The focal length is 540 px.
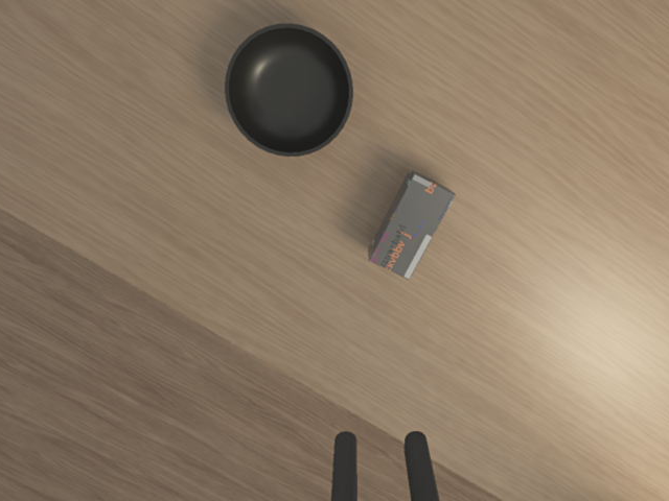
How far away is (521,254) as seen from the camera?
1.477ft

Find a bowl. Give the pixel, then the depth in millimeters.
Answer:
[289, 90], 419 millimeters

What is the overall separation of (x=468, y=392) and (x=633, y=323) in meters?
0.16

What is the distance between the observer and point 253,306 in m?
0.47

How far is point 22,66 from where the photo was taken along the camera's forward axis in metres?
0.42

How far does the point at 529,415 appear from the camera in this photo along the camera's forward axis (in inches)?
19.21

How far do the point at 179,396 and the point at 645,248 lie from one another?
1237 millimetres

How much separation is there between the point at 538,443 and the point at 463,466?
0.240 feet

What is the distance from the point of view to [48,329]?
1381mm

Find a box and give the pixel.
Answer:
[410,224]

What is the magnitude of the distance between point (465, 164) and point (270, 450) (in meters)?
1.22

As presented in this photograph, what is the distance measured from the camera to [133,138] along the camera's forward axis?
436mm

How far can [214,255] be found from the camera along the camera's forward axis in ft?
1.50

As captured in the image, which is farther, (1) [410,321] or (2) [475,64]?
(1) [410,321]

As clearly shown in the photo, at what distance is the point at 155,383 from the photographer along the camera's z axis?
4.630 feet

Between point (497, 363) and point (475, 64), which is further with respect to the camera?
point (497, 363)

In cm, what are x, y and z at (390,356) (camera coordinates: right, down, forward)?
(5.0, 9.4, 47.7)

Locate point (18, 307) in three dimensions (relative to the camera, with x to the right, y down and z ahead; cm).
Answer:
(-77.4, 14.0, 136.9)

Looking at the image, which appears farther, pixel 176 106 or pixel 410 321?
pixel 410 321
